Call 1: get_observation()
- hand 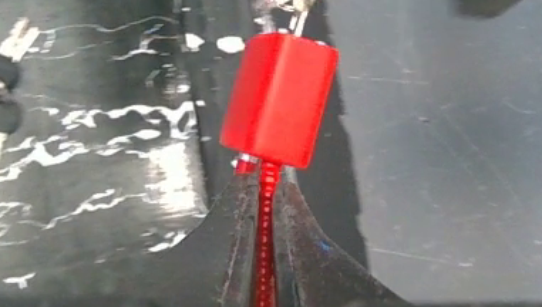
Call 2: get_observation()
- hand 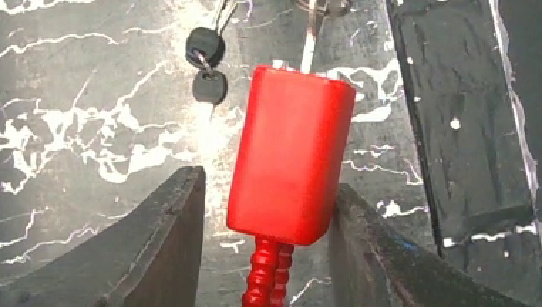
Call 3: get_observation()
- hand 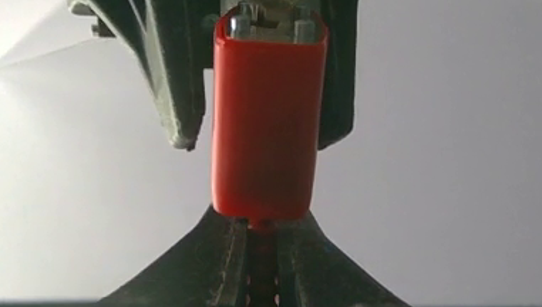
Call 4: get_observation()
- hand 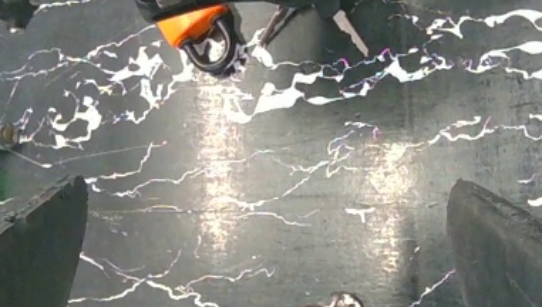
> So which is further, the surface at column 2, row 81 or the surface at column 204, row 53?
the surface at column 2, row 81
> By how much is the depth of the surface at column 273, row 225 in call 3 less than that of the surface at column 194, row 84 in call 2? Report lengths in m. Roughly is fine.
0.31 m
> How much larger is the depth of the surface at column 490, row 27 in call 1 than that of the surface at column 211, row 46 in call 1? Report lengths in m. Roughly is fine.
0.09 m
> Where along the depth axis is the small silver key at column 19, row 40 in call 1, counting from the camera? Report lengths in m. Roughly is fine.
0.41 m
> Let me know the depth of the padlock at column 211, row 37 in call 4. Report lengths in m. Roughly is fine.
0.39 m
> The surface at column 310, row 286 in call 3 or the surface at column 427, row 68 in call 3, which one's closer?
the surface at column 310, row 286 in call 3
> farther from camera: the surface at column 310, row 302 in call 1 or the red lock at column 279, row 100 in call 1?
the red lock at column 279, row 100 in call 1
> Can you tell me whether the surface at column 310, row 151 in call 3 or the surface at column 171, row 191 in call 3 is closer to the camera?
the surface at column 310, row 151 in call 3
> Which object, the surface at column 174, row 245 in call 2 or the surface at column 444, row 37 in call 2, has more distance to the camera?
the surface at column 444, row 37 in call 2
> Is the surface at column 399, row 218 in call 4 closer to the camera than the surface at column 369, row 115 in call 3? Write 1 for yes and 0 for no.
1
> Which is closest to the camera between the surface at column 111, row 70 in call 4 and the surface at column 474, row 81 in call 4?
the surface at column 474, row 81 in call 4
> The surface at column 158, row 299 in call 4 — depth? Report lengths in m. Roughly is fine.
0.38 m
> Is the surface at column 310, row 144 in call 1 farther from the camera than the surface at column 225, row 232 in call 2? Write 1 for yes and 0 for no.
0
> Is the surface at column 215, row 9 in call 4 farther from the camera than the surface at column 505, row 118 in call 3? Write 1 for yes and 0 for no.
0
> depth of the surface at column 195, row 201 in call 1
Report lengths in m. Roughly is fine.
0.45 m
